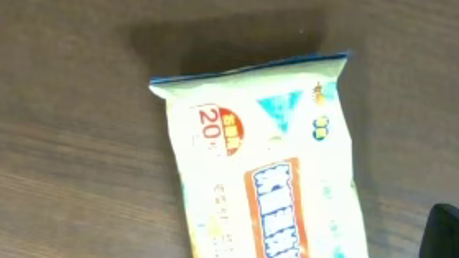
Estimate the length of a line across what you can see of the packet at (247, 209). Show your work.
Real span ≈ 11.1 cm
Endpoints: (188, 218), (356, 195)
Span in the image = √((356 − 188)² + (218 − 195)²) = 170 px
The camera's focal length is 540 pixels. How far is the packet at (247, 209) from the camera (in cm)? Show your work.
Distance from the camera = focal length × real span ÷ span in the image = 540 × 11.1 ÷ 170 = 35.3 cm
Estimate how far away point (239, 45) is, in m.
0.381
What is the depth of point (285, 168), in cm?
34.5
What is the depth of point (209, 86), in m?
0.340
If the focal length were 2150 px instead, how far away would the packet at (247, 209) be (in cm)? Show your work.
Distance from the camera = focal length × real span ÷ span in the image = 2150 × 11.1 ÷ 170 = 140.4 cm
